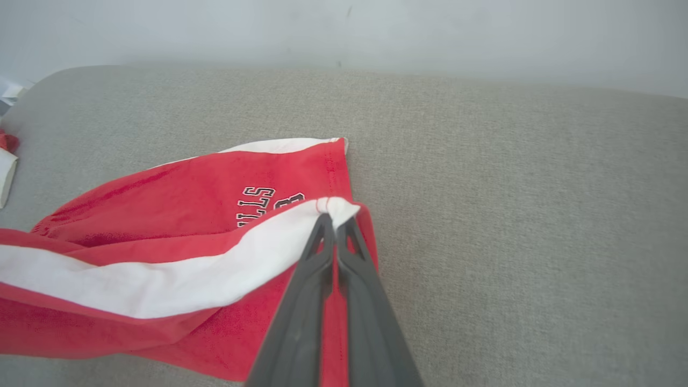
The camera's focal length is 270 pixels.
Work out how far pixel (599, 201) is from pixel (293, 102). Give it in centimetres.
31.5 cm
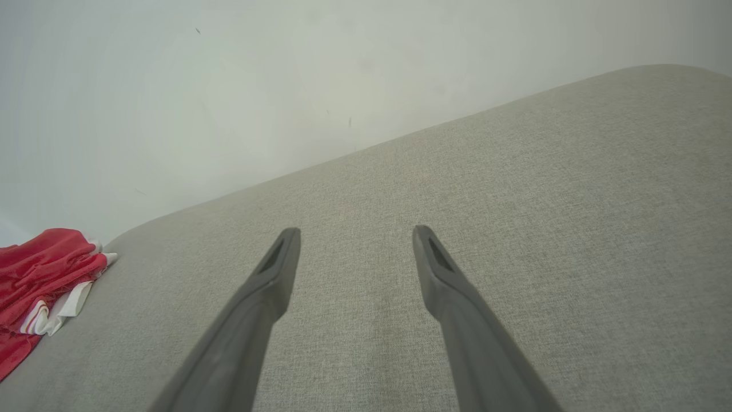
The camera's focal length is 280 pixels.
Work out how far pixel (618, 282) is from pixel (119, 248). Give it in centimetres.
69.8 cm
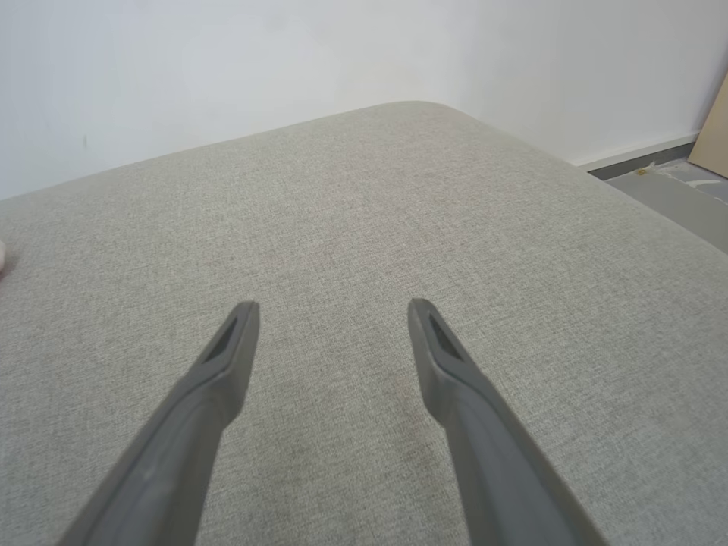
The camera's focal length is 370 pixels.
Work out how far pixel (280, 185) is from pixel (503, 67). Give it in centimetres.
56.7 cm
